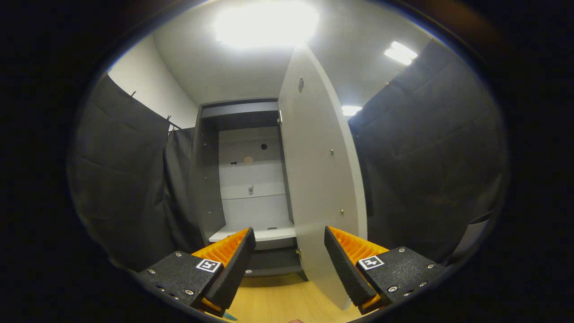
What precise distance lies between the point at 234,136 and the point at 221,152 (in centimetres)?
4.6

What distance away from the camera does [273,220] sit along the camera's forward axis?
25.3cm

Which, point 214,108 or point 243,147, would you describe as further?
point 243,147

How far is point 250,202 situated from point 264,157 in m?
0.103

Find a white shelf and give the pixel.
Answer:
(260, 233)

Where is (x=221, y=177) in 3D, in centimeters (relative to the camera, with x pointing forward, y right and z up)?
(25.6, -13.3, -2.2)

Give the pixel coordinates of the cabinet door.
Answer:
(320, 188)

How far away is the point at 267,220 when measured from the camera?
0.251 m

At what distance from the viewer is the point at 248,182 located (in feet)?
0.863

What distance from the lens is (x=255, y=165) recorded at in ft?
0.900

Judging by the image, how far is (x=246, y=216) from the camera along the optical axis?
0.247m

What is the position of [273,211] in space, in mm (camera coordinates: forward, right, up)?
(257, -33, -94)

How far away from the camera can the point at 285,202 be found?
26.6cm

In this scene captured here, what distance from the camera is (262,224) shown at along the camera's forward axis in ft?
0.808

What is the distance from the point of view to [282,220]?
0.255 meters

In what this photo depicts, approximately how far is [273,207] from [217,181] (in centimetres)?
11.7

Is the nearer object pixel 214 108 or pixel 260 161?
pixel 214 108

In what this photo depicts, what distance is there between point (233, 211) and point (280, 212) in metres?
0.087
